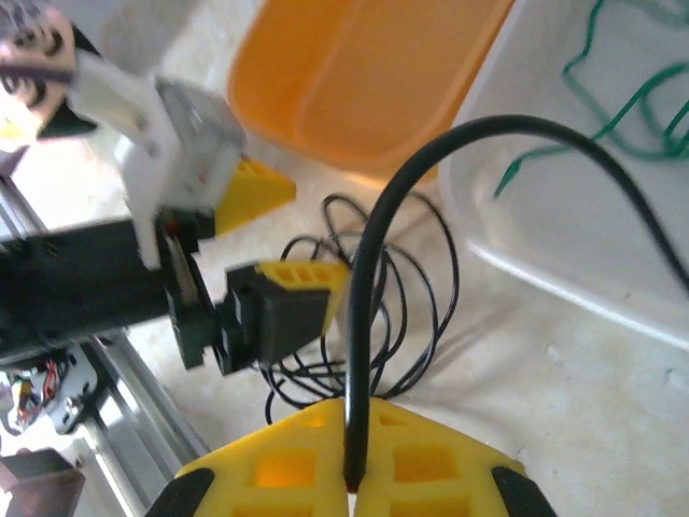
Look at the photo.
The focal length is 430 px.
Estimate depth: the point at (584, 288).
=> Approximately 0.215m.
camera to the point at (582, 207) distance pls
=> Approximately 0.223m.
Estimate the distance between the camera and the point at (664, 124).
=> Approximately 0.214m.
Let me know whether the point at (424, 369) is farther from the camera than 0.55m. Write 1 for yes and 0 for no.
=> 0
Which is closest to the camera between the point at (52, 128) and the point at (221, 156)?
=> The point at (221, 156).
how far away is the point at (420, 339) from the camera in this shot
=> Approximately 0.250m.
